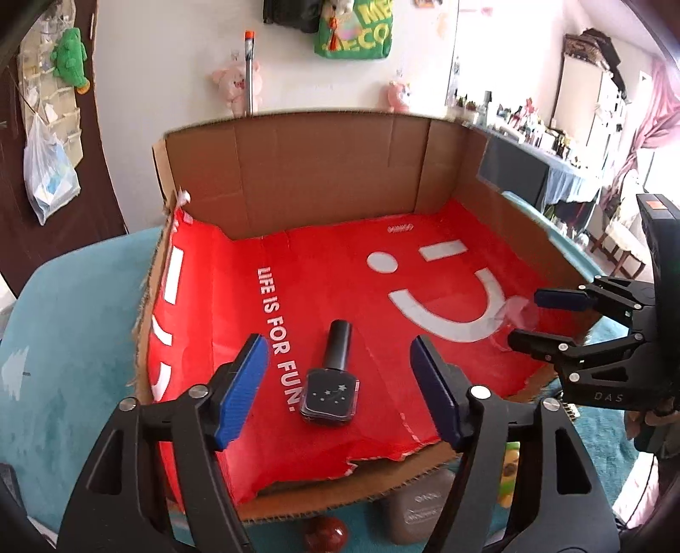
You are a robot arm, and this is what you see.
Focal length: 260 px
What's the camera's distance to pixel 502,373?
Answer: I'd say 6.9 inches.
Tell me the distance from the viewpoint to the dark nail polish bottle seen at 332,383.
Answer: It's roughly 5.9 inches from the lens.
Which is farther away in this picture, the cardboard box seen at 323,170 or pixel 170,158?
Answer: Probably the cardboard box seen at 323,170.
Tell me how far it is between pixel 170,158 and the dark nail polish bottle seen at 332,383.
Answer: Roughly 9.3 inches in a straight line.
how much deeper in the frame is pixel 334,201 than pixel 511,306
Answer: Approximately 3.9 inches.
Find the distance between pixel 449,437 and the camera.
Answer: Depth: 2.5 inches.
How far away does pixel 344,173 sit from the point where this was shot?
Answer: I'd say 10.6 inches.
